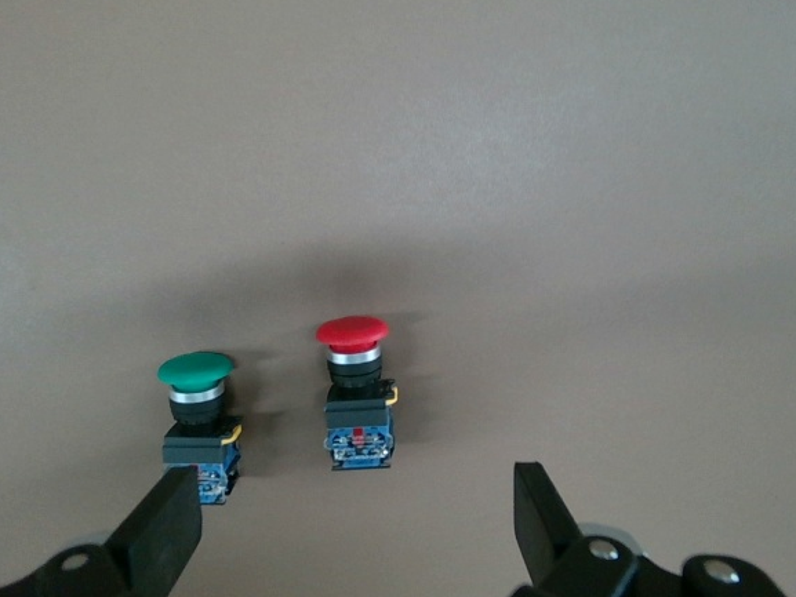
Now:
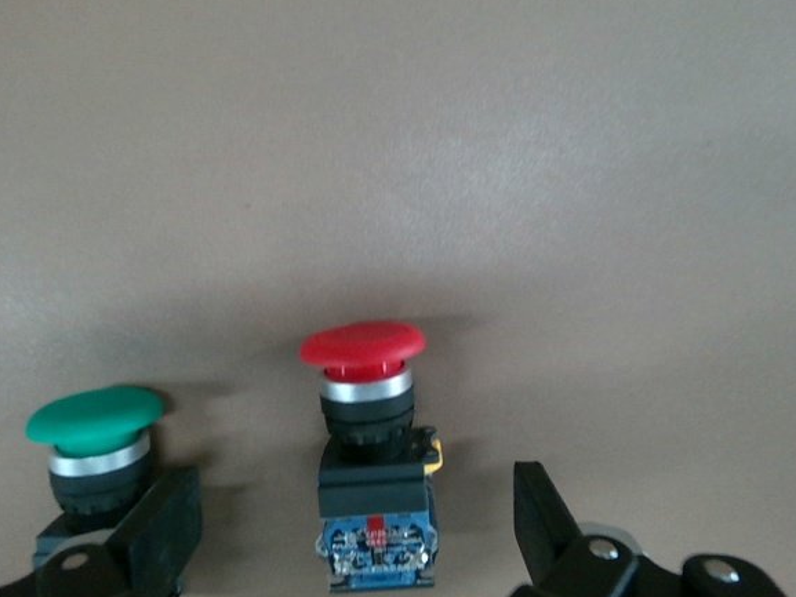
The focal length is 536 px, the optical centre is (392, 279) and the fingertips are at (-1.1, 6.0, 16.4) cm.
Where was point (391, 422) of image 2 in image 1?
[367, 375]
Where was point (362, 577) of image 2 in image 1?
[349, 461]
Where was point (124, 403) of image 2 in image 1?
[210, 362]
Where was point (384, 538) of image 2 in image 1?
[362, 440]
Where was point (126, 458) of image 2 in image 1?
[213, 394]
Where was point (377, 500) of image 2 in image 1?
[358, 419]
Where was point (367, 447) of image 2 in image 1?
[354, 389]
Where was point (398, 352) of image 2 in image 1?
[372, 336]
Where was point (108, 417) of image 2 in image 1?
[201, 370]
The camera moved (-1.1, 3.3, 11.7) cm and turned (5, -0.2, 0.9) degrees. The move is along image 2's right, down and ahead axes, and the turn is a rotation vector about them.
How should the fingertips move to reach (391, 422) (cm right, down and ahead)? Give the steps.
Same point in image 1: (367, 375)
Lens distortion: small
Without the rotation = (367, 375) rotated by (-5, 0.2, -0.9) degrees = (370, 425)
Parallax in x = 370 − 391 = -21 px
Pixels from centre = 370 − 392 = -22 px
Depth = (focal length × move right − pixels from centre × move ahead) ÷ parallax = (536 × (-1.1) − (-22) × 11.7) ÷ (-21) = (-589.6 − (-257.4)) ÷ (-21) = -332.2 ÷ (-21) = 15.8 cm
Right of the camera = (x − centre x) × depth ÷ focal length = (391 − 392) × 15.8 ÷ 536 = 0.0 cm
Down from the camera = (y − centre y) × depth ÷ focal length = (422 − 279) × 15.8 ÷ 536 = 4.2 cm
Offset = (right, down, depth) − fingertips = (0.0, 4.2, 15.8) − (-1.1, 6.0, 16.4) = (1.1, -1.8, -0.6) cm
Is that point where the fingertips would close? maybe
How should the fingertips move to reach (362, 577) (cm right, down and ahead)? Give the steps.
Same point in image 1: (349, 461)
Lens distortion: small
Without the rotation = (349, 461) rotated by (-5, 0.2, -0.9) degrees = (353, 516)
Parallax in y = 516 − 577 = -61 px
Pixels from centre = 516 − 279 = 237 px
Depth = (focal length × move down − pixels from centre × move ahead) ÷ parallax = (536 × 3.3 − 237 × 11.7) ÷ (-61) = (1768.8 − 2772.9) ÷ (-61) = -1004.1 ÷ (-61) = 16.5 cm
Right of the camera = (x − centre x) × depth ÷ focal length = (362 − 392) × 16.5 ÷ 536 = -0.9 cm
Down from the camera = (y − centre y) × depth ÷ focal length = (577 − 279) × 16.5 ÷ 536 = 9.2 cm
Offset = (right, down, depth) − fingertips = (-0.9, 9.2, 16.5) − (-1.1, 6.0, 16.4) = (0.2, 3.2, 0.1) cm
Is that point where the fingertips would close? no
